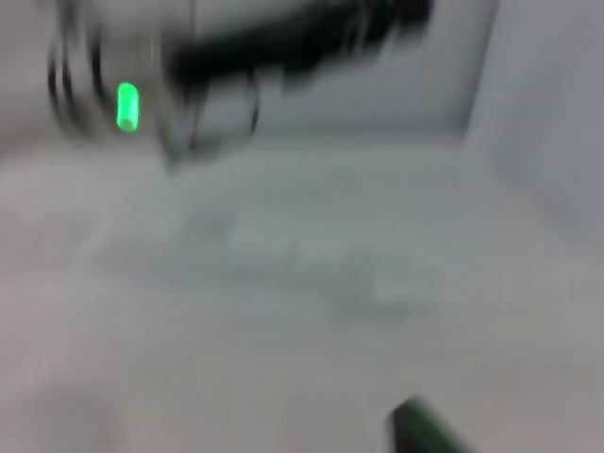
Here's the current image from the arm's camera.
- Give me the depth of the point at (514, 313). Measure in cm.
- about 55cm
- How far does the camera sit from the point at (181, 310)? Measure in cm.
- about 51cm
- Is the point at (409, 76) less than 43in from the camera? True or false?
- true
